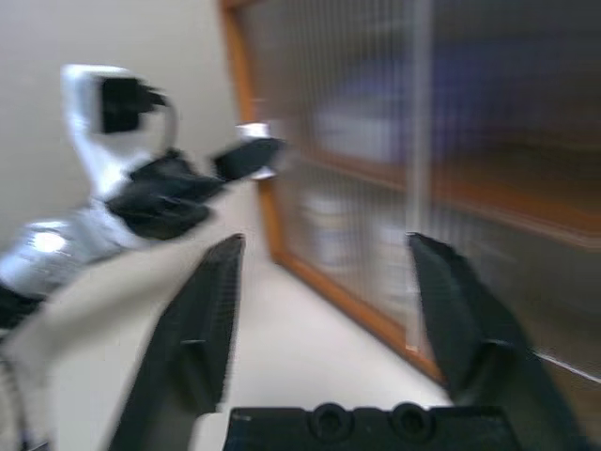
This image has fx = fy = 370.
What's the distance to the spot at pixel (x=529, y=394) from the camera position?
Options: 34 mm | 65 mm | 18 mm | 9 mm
65 mm
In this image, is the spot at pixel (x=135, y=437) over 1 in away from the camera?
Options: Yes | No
Yes
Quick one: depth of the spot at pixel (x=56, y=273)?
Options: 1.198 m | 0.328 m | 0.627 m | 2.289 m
0.328 m
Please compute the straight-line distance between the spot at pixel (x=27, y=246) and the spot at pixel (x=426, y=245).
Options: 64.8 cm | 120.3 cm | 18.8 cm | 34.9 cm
34.9 cm
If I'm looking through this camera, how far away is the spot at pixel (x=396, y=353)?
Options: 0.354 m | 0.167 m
0.354 m
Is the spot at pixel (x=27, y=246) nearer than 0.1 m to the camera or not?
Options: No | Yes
No
